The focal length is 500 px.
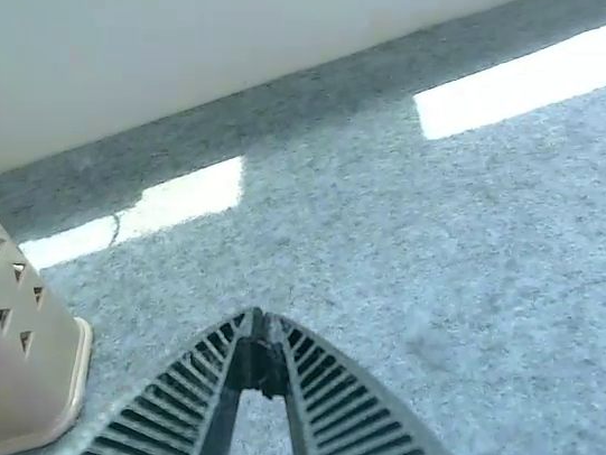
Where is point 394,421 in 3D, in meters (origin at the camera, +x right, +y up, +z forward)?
(0.016, -0.034, 0.088)

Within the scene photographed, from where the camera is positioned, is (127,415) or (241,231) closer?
(127,415)

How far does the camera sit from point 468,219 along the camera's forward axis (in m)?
0.280

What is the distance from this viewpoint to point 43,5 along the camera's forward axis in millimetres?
368

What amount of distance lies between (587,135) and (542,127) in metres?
0.026

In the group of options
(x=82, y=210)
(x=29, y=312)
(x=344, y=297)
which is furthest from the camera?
(x=82, y=210)

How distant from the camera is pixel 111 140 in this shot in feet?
1.430

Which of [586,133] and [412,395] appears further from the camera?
[586,133]

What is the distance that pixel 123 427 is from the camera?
0.281ft

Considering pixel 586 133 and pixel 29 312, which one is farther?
pixel 586 133

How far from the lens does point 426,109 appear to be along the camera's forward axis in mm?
371

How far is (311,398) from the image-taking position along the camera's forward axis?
0.097m

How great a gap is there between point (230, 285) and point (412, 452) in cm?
20.6

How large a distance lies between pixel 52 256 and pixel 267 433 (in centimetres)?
20.4

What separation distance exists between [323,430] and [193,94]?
401mm

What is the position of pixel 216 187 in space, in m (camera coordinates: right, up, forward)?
(-0.060, 0.028, 0.352)

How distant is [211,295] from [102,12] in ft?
0.818

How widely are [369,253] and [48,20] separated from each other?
30.0 cm

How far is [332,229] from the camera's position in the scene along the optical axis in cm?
29.6

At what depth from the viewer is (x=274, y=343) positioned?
0.388 ft

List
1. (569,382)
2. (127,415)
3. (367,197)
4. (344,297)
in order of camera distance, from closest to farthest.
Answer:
(127,415) < (569,382) < (344,297) < (367,197)

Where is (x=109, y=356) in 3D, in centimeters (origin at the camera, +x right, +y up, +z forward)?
(-9.9, -6.6, 25.9)

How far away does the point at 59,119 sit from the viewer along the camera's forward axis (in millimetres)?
423
